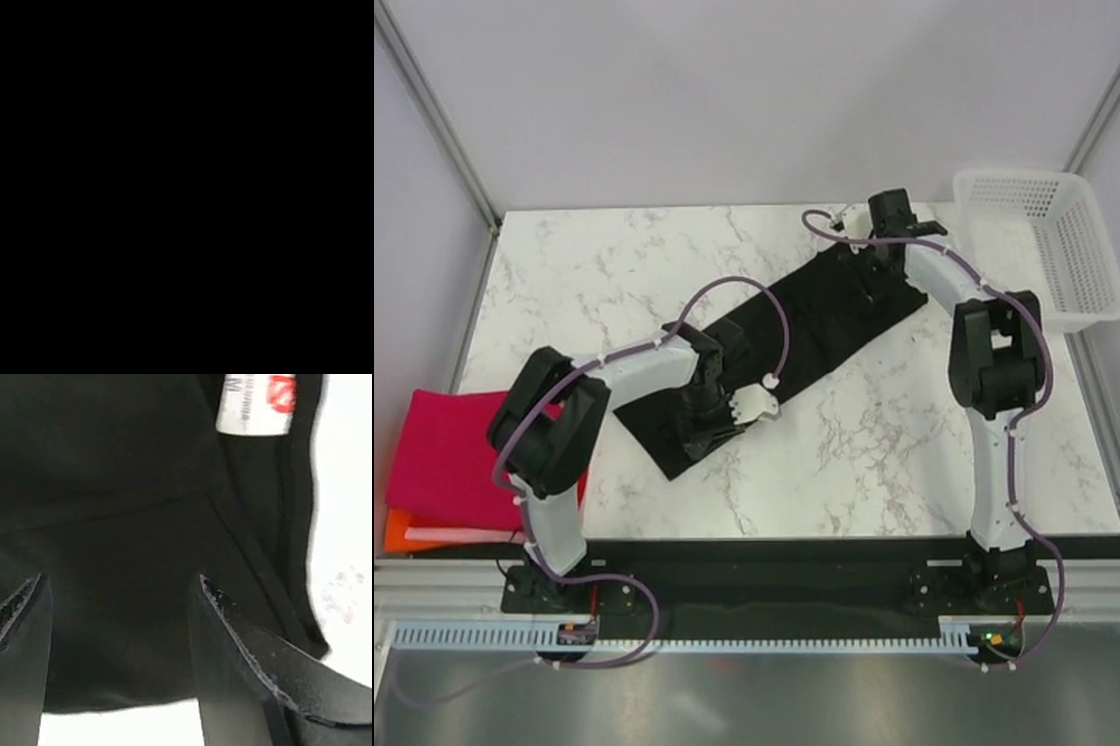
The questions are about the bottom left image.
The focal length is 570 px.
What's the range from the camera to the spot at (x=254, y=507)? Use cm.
Somewhere near 20.3 cm.

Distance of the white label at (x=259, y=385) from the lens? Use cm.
That's 18.6 cm.

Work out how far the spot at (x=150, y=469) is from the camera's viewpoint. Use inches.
That's 7.2 in.

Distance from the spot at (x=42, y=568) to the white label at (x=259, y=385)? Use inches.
Straight line: 3.7 in.

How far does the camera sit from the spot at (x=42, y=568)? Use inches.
7.3 in or so.

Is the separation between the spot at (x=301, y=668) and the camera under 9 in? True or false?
True.

